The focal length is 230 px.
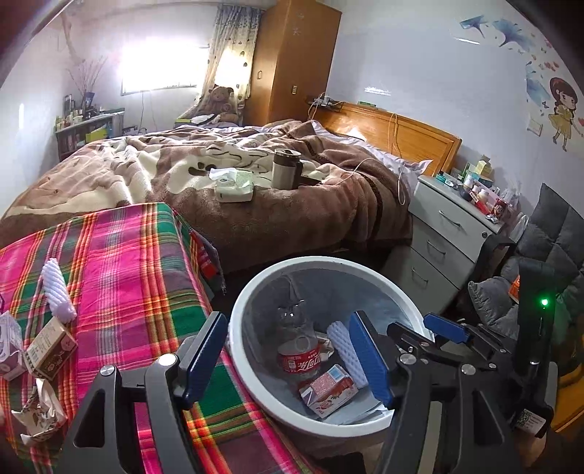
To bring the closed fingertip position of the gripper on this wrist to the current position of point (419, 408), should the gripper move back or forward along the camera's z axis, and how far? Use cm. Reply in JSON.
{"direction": "back", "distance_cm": 8.3}

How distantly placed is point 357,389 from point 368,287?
155 mm

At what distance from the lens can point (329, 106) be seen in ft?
4.925

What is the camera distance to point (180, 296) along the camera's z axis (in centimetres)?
22.7

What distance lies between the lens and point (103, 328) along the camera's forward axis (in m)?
0.168

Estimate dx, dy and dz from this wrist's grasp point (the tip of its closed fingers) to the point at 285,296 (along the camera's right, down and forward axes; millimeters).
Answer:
(-5, 22, 182)

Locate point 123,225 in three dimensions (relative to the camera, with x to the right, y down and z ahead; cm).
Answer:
(-28.2, -5.2, 30.4)

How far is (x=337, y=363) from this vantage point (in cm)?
30.3

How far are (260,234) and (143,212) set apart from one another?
0.292 m

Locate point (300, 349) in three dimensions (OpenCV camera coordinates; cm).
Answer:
(1.5, 12.5, 28.6)

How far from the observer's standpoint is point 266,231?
56.8cm

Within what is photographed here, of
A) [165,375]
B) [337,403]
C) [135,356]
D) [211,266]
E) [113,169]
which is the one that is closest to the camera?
[165,375]

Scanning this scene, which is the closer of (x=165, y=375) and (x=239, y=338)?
(x=165, y=375)

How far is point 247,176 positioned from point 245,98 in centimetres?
212.5

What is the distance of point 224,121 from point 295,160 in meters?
1.881

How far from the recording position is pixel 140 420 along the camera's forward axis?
0.115 m

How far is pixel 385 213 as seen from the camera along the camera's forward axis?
0.791 m

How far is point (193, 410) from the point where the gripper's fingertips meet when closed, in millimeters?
120

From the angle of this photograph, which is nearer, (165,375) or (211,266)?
(165,375)

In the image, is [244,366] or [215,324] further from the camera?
[244,366]

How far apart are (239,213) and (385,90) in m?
1.514

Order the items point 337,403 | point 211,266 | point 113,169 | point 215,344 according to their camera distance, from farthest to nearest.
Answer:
point 113,169
point 211,266
point 337,403
point 215,344

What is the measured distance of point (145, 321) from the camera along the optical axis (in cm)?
19.1

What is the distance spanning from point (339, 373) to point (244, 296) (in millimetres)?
169

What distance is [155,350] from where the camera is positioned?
17.1 cm

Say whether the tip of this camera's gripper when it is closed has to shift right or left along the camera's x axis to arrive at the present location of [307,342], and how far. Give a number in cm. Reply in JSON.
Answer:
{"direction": "right", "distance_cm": 2.3}

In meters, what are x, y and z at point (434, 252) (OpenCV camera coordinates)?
(0.579, -0.015, 0.769)
